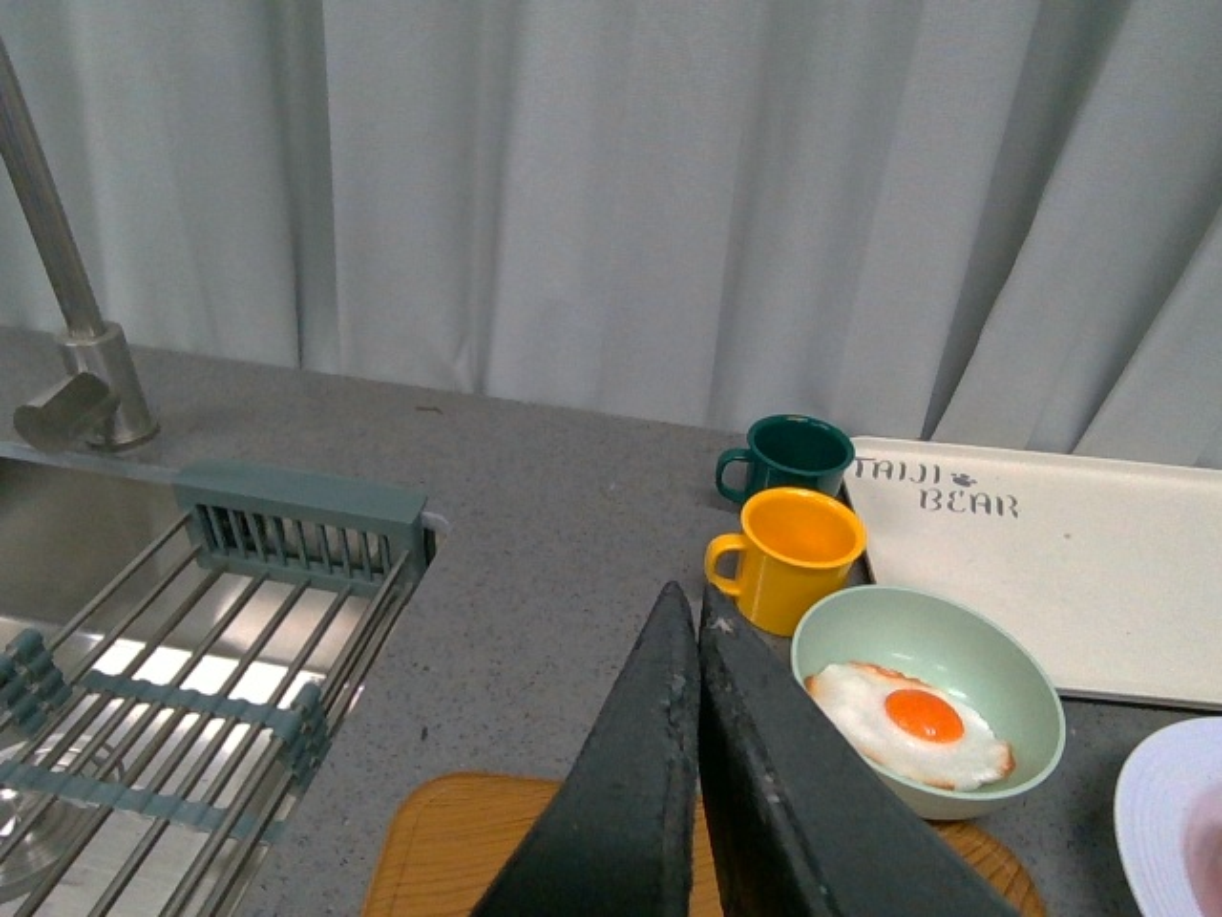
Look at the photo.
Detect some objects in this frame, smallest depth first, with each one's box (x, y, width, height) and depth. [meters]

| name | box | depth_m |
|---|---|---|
| brown wooden board | [363, 774, 681, 143] | 0.344 |
| white plate | [1115, 718, 107, 199] | 0.369 |
| fried egg | [806, 661, 210, 130] | 0.392 |
| light green bowl | [790, 585, 275, 235] | 0.429 |
| metal dish rack | [0, 462, 430, 453] | 0.481 |
| yellow mug | [705, 487, 162, 149] | 0.486 |
| white rectangular tray | [846, 437, 376, 272] | 0.550 |
| white curtain | [0, 0, 1222, 468] | 0.550 |
| dark green mug | [716, 415, 139, 89] | 0.558 |
| metal faucet | [0, 38, 158, 413] | 0.563 |

